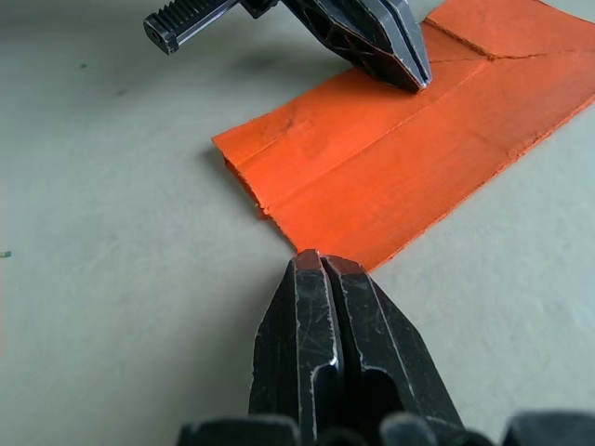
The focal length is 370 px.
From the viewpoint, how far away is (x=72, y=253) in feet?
0.40

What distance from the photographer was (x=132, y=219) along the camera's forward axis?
12.7 cm

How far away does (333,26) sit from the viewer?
132 mm

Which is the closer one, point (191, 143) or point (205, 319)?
point (205, 319)

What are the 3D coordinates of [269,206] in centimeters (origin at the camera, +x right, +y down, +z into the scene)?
(-0.9, -0.5, 12.1)

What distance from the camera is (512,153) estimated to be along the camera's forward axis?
0.12m

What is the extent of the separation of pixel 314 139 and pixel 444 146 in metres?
0.05

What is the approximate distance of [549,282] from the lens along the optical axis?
0.10 meters

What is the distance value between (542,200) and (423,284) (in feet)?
0.15

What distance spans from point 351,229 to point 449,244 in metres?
0.03

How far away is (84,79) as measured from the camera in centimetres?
17.3

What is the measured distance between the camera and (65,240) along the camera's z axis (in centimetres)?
12.6

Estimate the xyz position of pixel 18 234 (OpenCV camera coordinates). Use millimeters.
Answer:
(-101, 5, 129)

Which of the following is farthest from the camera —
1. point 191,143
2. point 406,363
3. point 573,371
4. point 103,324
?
point 191,143

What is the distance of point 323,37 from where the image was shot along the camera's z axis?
141 millimetres

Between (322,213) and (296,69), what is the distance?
7.6cm

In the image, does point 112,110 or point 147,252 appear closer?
point 147,252

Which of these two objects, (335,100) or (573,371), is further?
(335,100)

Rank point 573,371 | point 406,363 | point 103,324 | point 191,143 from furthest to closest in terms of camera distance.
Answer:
point 191,143 > point 103,324 > point 573,371 > point 406,363

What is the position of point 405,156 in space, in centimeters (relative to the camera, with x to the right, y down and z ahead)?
(3.7, -2.2, 12.5)

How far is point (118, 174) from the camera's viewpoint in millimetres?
140

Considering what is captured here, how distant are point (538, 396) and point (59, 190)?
16.7 centimetres

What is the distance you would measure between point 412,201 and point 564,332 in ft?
0.17
